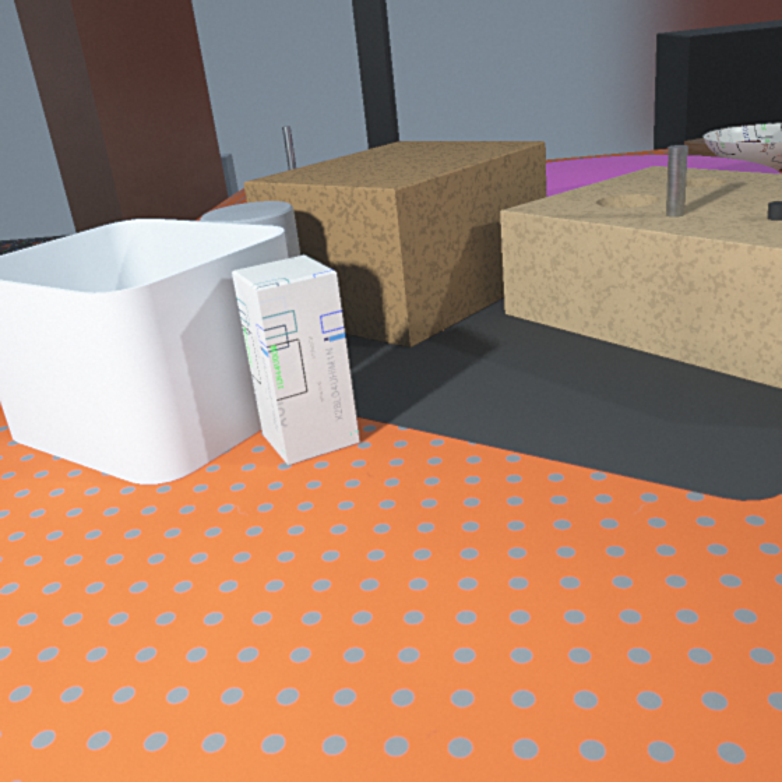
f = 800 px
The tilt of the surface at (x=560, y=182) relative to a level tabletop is 13 degrees.
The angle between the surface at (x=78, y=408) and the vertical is 0 degrees.
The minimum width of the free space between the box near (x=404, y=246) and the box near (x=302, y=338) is 74 millimeters.
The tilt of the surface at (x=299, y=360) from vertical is 0 degrees.
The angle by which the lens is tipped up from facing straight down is 66 degrees.
